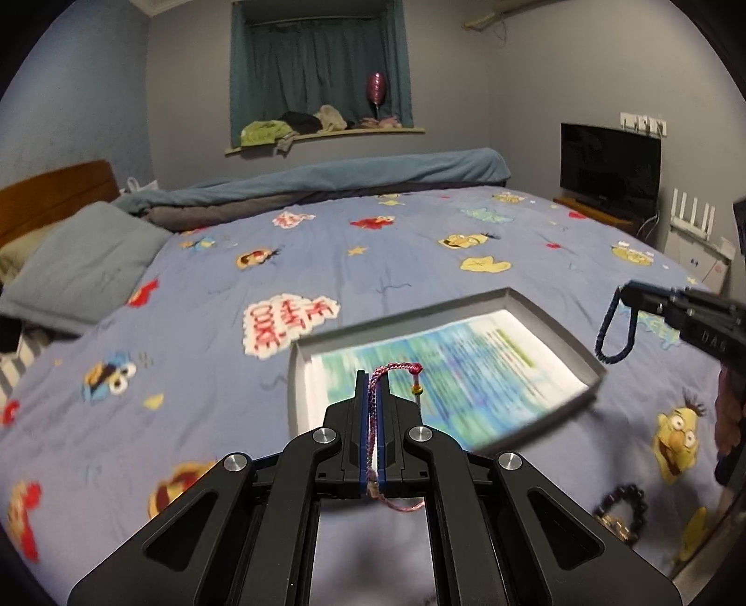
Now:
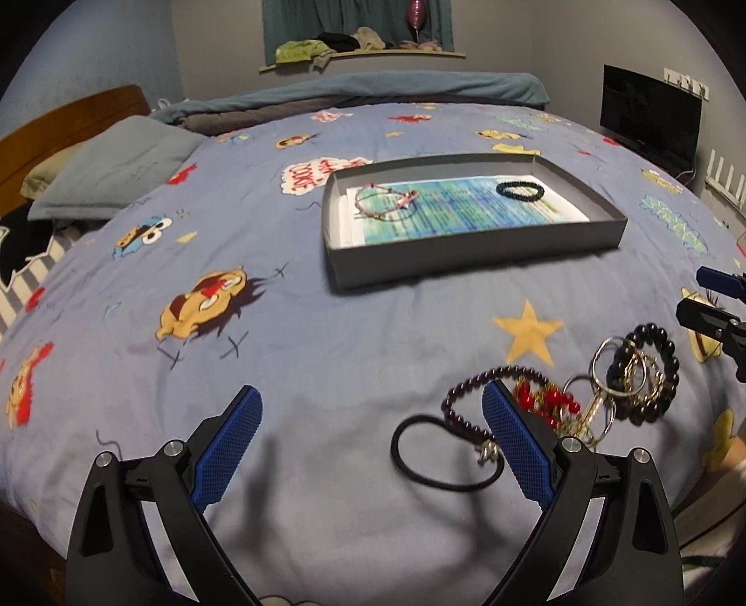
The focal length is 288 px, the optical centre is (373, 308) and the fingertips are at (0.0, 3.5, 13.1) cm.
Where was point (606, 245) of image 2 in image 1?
[584, 401]
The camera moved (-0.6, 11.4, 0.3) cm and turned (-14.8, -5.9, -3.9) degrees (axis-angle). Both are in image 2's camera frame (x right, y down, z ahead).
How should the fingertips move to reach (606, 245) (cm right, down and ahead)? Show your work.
In image 1: (584, 401)
Lens distortion: too large to triangulate
Estimated depth ≈ 20.9 cm
Right of the camera ≈ 23.1 cm
Down from the camera ≈ -6.2 cm
Offset = (right, down, depth) - fingertips = (23.1, -6.2, 20.9) - (0.0, 3.5, 13.1) = (23.1, -9.7, 7.8) cm
Between the fingers? no
